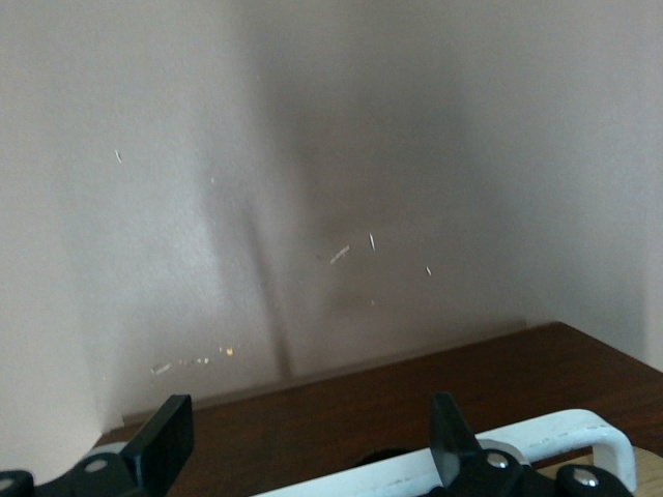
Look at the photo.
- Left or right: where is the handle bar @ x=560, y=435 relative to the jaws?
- Right
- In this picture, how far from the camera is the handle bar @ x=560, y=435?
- 144 millimetres
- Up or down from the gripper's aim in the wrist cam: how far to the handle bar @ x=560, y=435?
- Down: 2 millimetres
